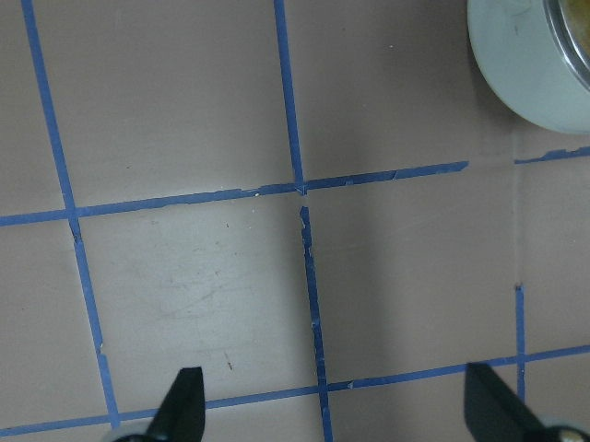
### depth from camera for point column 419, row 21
Point column 419, row 21 appears at a camera distance of 43.5 centimetres.

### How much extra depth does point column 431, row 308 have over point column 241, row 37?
Point column 431, row 308 is farther from the camera than point column 241, row 37 by 6.6 centimetres.

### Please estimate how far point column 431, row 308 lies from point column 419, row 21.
The Euclidean distance from point column 431, row 308 to point column 419, row 21 measures 30.9 centimetres.

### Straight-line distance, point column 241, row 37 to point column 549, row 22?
As the crow flies, point column 241, row 37 to point column 549, row 22 is 26.9 centimetres.

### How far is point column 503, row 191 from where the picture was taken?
Looking through the camera, point column 503, row 191 is about 47.2 centimetres away.

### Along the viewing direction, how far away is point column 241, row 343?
Point column 241, row 343 sits 48.1 centimetres from the camera.

